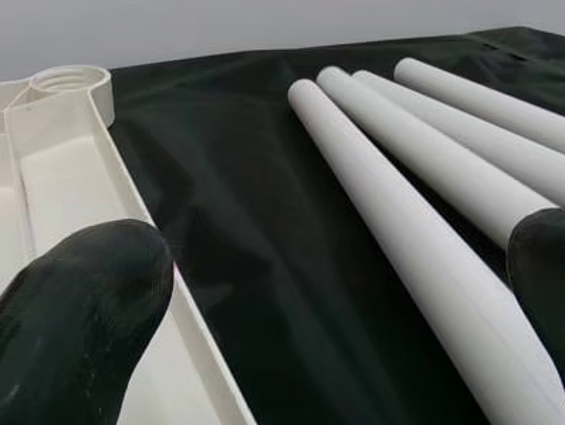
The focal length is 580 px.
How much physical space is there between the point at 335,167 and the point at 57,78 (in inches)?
9.30

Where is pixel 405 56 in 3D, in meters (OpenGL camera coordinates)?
(0.127, 0.161, -0.593)

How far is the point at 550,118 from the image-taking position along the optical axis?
1.231ft

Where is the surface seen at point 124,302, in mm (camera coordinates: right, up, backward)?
(-22, -12, -80)

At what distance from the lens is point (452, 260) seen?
23.1 centimetres

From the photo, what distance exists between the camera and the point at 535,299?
0.09m

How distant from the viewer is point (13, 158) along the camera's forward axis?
1.157 ft

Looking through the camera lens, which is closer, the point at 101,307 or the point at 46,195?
the point at 101,307

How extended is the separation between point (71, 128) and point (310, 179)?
164 millimetres

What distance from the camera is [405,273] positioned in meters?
0.25

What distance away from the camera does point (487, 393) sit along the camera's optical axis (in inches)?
7.35

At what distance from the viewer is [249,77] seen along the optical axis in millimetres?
536

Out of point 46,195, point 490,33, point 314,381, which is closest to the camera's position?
point 314,381

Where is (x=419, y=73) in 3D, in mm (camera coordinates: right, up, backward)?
(114, 116, -479)

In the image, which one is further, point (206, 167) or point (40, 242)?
point (206, 167)

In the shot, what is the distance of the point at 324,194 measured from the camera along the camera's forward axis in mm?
366

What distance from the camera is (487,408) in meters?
0.19

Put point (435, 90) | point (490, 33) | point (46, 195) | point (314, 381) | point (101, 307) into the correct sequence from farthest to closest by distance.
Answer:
point (490, 33)
point (435, 90)
point (46, 195)
point (314, 381)
point (101, 307)

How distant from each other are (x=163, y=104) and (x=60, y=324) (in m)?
0.44

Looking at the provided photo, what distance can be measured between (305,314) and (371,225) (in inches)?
2.23

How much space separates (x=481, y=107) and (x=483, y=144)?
7.2cm

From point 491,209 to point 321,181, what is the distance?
12.5cm

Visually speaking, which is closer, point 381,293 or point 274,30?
point 381,293
